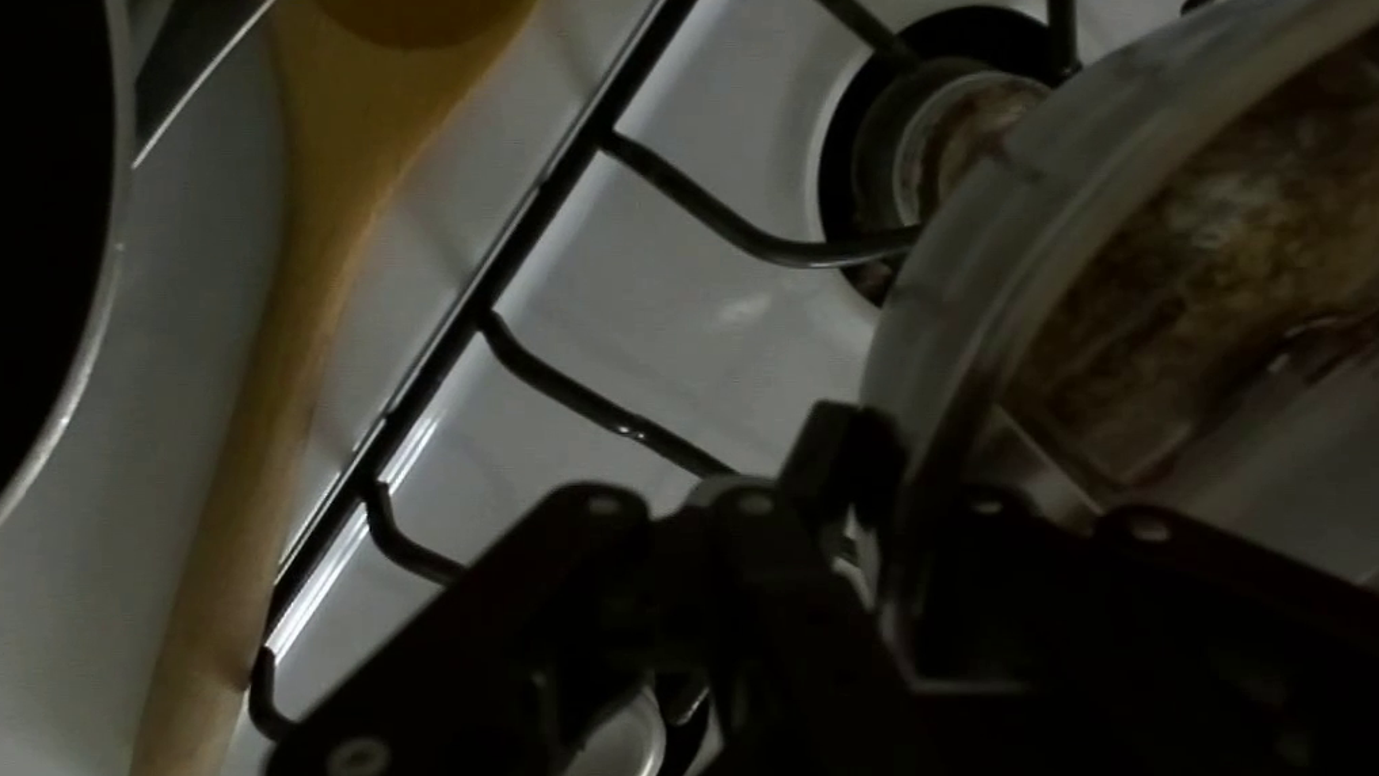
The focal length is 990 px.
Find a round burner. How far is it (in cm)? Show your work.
Pixel: (922, 117)
Edge pixels: (822, 216), (1020, 13)
Size in pixels = √((1020 - 822)² + (216 - 13)²) = 284 px
Physical size ≈ 8.5 cm
Distance from the camera = focal length · physical size / size in pixels = 990 · 8.5 / 284 = 29.6 cm
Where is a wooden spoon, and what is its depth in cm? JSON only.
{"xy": [404, 12], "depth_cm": 21.9}
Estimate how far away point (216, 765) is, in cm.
26.8
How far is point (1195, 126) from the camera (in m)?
0.118
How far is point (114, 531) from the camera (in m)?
0.252
